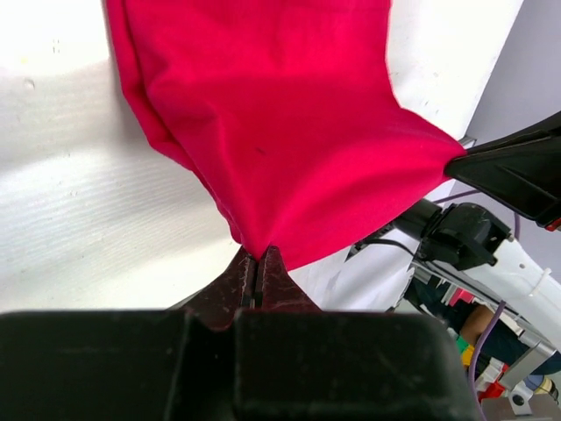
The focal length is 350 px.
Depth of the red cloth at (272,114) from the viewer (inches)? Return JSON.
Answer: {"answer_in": 7.9}
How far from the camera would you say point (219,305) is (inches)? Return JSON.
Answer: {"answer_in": 3.3}
